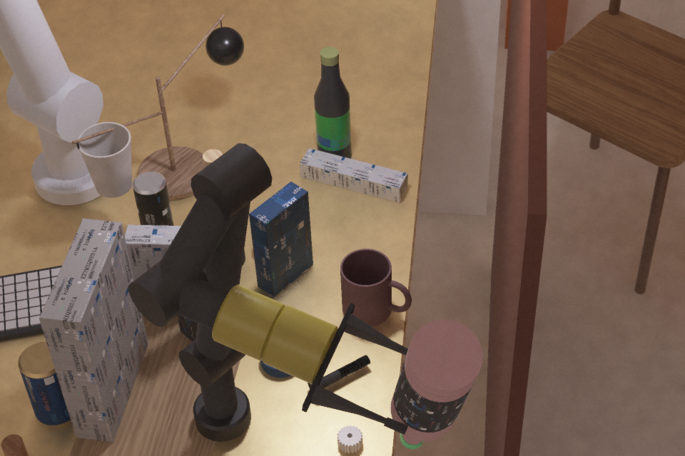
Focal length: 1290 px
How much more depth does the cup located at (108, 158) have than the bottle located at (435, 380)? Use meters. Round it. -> 0.7 m.
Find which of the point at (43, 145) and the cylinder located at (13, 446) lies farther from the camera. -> The point at (43, 145).
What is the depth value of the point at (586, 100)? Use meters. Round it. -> 3.0 m.
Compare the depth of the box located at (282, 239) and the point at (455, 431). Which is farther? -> The point at (455, 431).
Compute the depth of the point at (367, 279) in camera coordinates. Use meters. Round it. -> 2.0 m.
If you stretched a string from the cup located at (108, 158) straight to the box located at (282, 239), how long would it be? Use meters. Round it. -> 0.3 m.
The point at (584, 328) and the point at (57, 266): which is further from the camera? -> The point at (584, 328).
